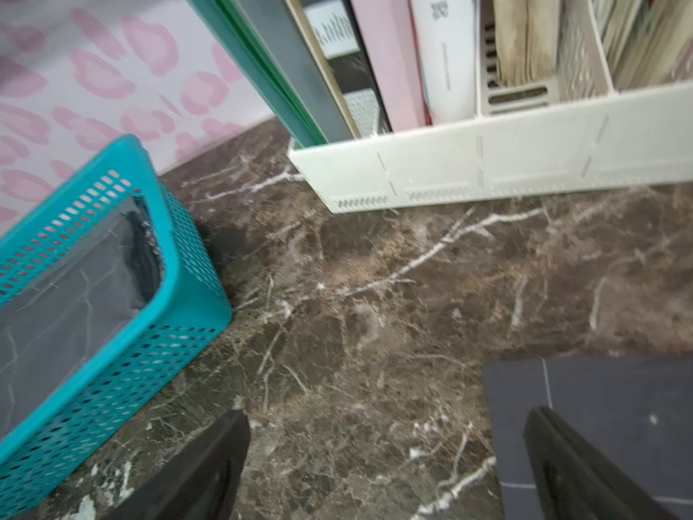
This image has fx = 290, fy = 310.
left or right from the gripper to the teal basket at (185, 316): Left.
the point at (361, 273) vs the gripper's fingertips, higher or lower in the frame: Higher.
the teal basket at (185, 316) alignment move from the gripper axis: Left 17.7 cm; down 6.9 cm.
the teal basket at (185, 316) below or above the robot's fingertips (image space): Above.
